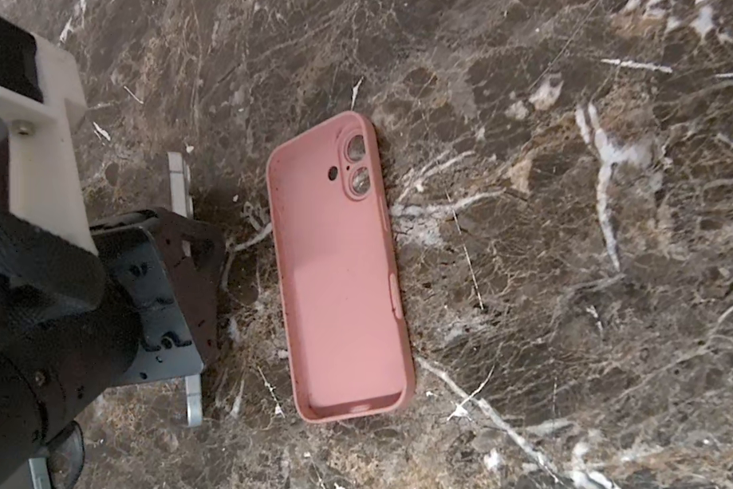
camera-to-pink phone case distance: 0.292 m
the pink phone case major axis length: 0.152 m
